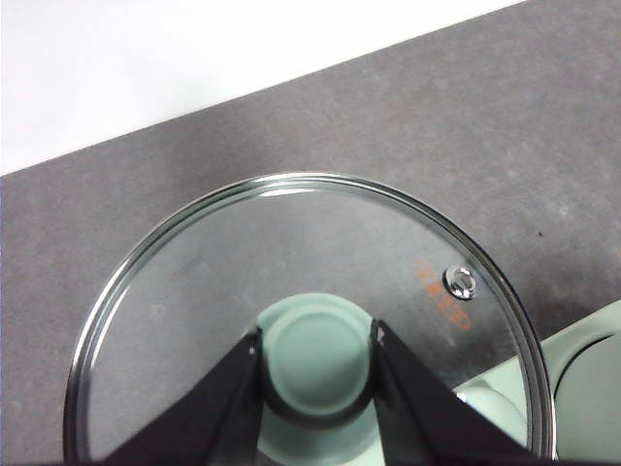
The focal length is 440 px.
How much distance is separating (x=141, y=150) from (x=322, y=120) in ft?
0.655

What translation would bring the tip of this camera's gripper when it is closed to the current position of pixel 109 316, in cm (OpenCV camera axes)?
(-7.2, -0.1, 2.8)

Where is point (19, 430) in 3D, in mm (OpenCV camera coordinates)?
(-234, 155, 345)

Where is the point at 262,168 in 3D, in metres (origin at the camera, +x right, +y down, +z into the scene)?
(-0.059, -0.069, 0.467)

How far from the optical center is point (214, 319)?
0.386m

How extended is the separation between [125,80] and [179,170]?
9.7 centimetres

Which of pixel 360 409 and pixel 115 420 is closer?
pixel 360 409

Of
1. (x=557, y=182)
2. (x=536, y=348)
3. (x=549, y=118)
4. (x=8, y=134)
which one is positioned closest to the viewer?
(x=536, y=348)

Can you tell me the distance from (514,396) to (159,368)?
0.272 meters

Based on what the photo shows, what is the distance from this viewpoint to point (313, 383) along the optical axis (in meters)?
0.102

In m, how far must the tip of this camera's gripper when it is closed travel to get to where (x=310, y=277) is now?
0.285

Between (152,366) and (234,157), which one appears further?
(234,157)

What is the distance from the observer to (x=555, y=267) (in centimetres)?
42.2

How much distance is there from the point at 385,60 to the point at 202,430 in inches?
21.32

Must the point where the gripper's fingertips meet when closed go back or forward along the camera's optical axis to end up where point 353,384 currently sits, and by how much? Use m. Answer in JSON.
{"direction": "back", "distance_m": 0.020}

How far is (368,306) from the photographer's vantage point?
39.7cm

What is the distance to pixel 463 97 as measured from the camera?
518 mm

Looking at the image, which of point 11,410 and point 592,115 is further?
point 592,115

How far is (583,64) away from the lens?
0.546 meters

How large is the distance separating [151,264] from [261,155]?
0.328 metres

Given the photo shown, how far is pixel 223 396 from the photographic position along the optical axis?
0.085 m

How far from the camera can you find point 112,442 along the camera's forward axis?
33.8 centimetres

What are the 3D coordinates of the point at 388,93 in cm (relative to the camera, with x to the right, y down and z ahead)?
(8.3, -16.5, 52.1)

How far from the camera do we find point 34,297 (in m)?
0.395

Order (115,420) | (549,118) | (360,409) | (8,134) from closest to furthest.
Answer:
(360,409), (115,420), (8,134), (549,118)

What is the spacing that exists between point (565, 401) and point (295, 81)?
0.420 metres

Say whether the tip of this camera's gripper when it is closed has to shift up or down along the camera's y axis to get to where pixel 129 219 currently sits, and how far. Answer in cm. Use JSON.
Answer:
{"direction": "up", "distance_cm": 4.3}
